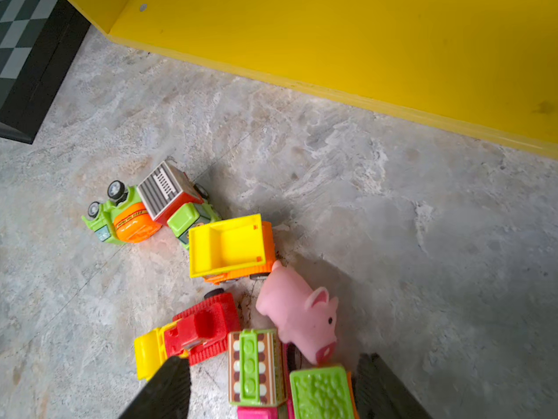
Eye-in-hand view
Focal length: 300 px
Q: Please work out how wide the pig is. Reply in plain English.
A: Around 2.7 cm, I'd say.
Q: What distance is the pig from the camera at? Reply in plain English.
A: The depth is 13.9 cm.
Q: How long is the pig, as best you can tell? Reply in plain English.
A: Estimated 3.9 cm.
